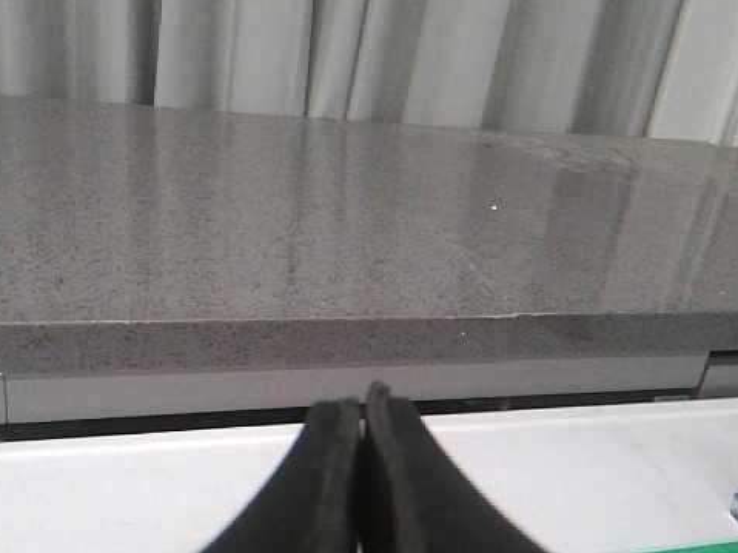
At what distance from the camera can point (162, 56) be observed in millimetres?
1024

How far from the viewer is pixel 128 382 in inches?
21.80

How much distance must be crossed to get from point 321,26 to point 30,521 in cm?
80.2

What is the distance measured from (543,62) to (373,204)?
56.3 cm

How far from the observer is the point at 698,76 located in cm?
133.2

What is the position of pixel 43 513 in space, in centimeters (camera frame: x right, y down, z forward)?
(-20.6, 15.0, 48.0)

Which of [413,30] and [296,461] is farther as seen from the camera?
[413,30]

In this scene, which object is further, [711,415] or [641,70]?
[641,70]

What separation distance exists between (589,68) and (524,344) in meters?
0.82

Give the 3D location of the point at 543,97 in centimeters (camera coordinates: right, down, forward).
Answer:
(28.6, -29.4, 124.9)

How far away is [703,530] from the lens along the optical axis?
0.54 meters

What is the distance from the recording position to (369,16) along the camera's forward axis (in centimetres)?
107.8

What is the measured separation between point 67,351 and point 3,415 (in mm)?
76

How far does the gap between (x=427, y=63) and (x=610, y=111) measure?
0.38 meters

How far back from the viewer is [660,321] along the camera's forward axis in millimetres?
645

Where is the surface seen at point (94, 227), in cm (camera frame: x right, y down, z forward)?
(-23.9, -4.3, 65.9)

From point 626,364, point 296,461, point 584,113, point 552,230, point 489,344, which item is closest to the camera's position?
point 296,461

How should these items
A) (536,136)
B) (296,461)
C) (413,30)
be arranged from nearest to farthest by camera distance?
(296,461) → (413,30) → (536,136)

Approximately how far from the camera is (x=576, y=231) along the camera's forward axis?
2.634 ft

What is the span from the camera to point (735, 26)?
1.30 m

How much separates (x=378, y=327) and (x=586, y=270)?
0.24 m

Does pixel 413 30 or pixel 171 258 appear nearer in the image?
pixel 171 258

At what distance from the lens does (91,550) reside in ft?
1.50
